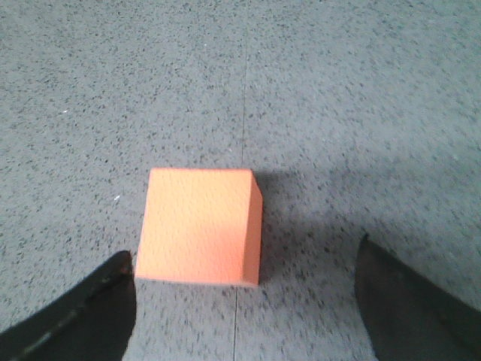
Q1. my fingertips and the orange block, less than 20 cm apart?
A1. yes

